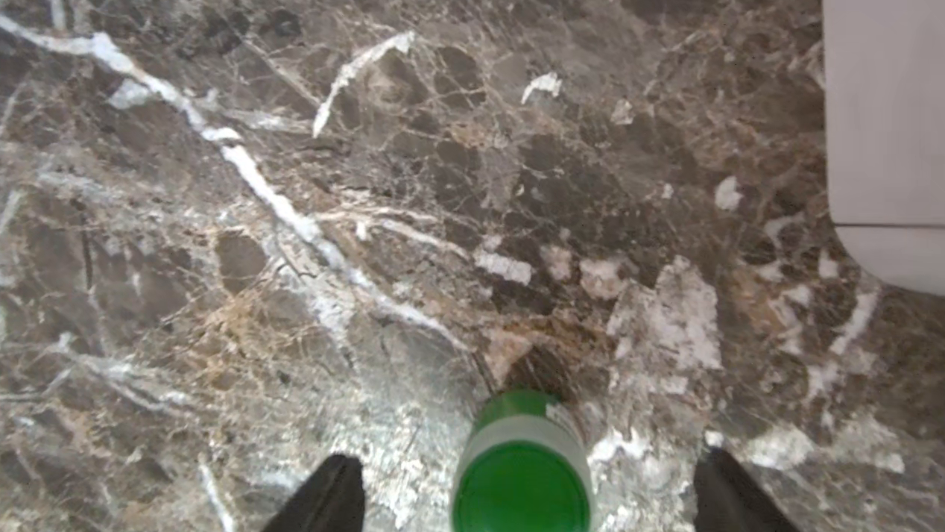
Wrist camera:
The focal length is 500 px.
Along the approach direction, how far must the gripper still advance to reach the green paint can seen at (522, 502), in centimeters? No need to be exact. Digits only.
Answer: 1
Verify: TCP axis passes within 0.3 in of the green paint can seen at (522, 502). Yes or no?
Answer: no
